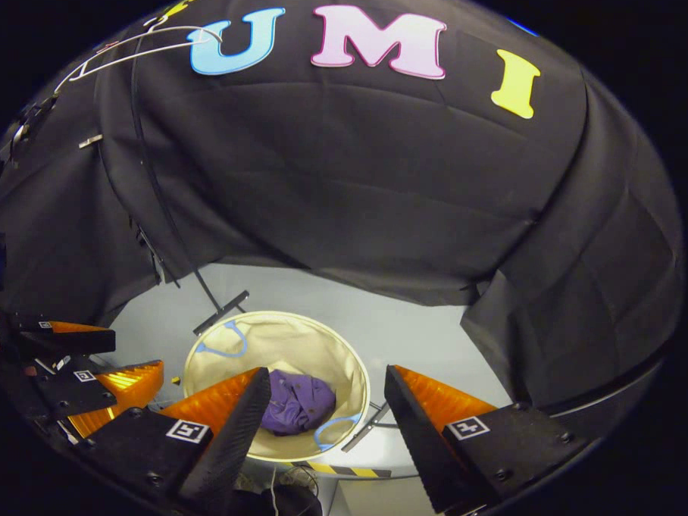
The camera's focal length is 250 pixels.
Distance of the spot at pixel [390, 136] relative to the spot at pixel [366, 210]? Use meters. 0.287 meters
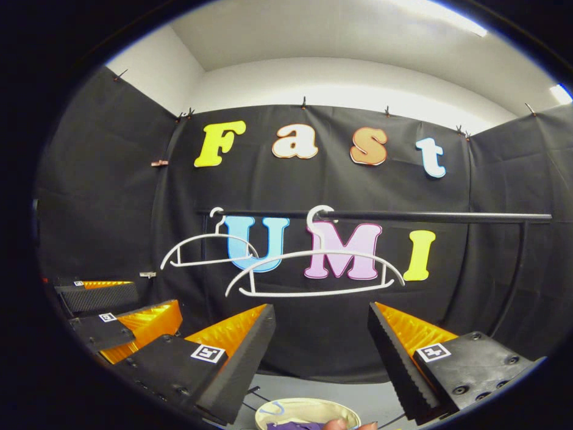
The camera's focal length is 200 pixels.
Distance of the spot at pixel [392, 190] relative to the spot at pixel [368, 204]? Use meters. 0.154 meters
